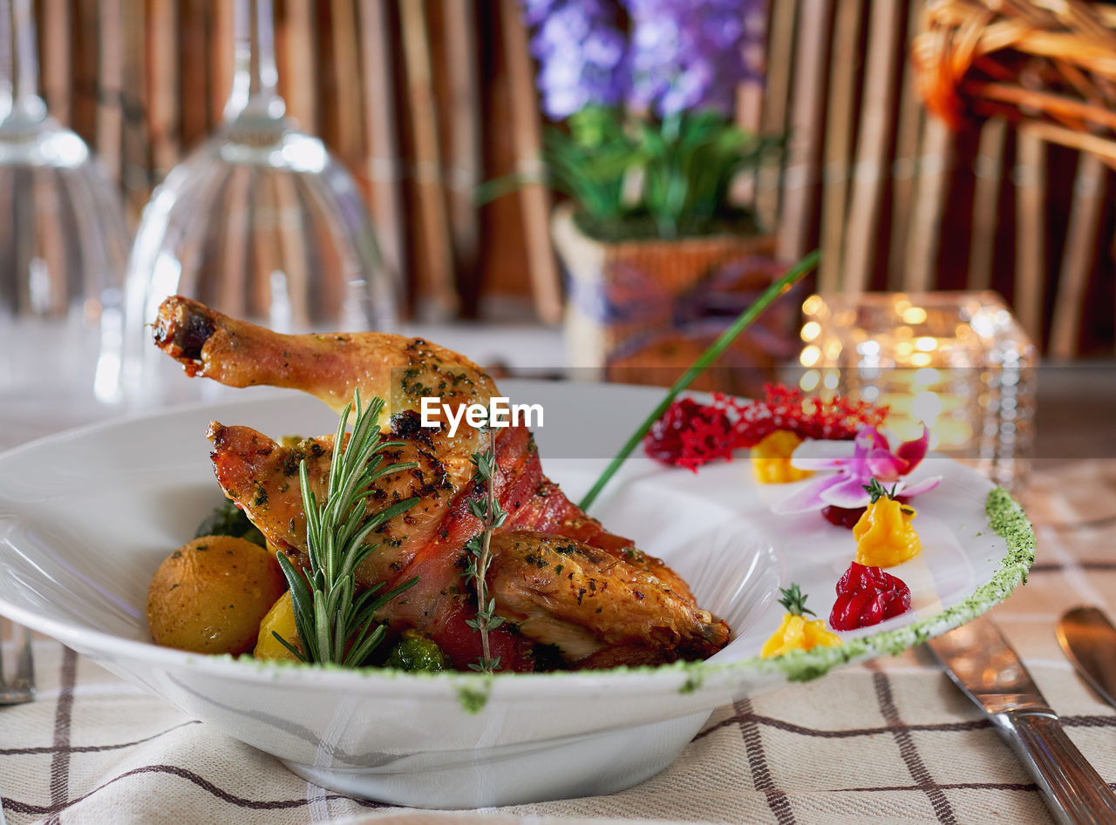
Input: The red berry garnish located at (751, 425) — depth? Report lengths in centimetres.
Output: 49.4
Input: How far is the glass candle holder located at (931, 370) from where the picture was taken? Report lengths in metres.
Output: 0.594
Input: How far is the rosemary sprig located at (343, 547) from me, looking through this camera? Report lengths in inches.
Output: 15.0
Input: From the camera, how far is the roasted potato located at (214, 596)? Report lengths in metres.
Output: 0.415
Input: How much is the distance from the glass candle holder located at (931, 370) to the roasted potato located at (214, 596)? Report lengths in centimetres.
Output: 29.2
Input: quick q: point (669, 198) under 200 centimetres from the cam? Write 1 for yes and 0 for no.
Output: 1
